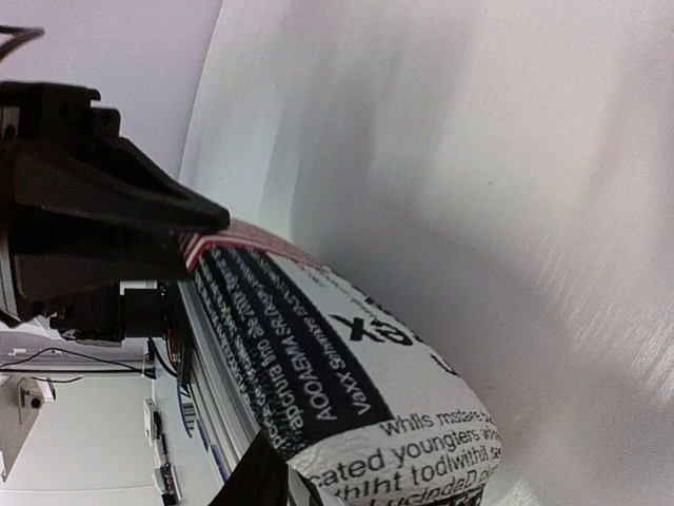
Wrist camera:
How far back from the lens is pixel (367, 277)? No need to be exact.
15 centimetres or so.
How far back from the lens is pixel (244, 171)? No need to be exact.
27 centimetres or so.
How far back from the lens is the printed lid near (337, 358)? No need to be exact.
7 centimetres or so.
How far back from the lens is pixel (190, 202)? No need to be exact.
12 centimetres or so.
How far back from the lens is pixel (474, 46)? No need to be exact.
10 centimetres or so.
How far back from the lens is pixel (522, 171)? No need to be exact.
9 centimetres or so.
